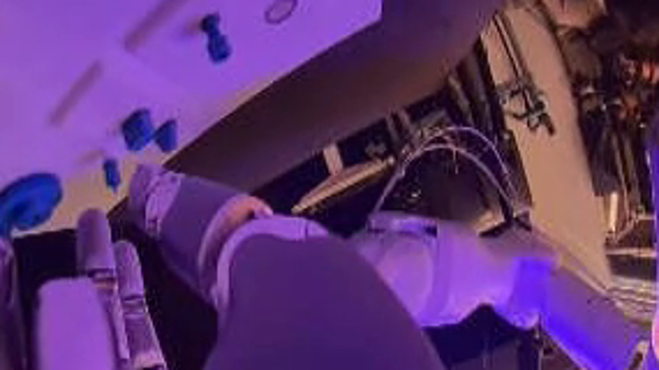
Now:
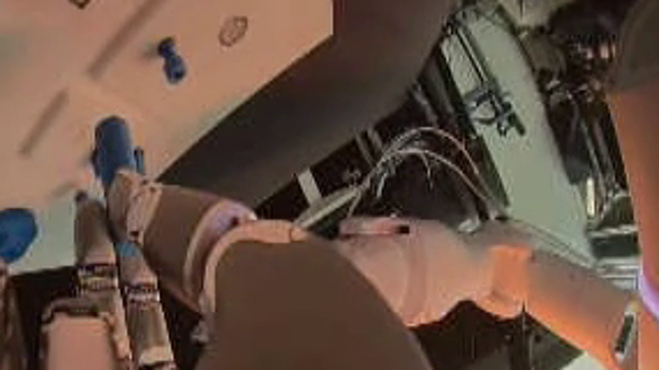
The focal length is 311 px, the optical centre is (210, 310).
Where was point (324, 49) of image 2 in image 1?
[369, 32]
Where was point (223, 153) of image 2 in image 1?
[253, 125]
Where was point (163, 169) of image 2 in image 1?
[192, 139]
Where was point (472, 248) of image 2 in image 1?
[496, 257]
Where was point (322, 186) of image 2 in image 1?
[345, 158]
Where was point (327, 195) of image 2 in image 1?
[349, 166]
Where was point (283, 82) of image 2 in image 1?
[322, 61]
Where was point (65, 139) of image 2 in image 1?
[96, 110]
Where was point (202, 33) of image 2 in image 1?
[247, 10]
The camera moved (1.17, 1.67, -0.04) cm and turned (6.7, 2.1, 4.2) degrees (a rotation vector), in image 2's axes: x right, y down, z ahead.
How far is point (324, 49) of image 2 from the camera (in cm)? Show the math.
Match in image 1: (369, 32)
Lens distortion: too large to triangulate
Depth ≈ 25.9 cm
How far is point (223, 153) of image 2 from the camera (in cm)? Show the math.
Match in image 1: (253, 125)
Lens distortion: too large to triangulate
Depth ≈ 37.3 cm
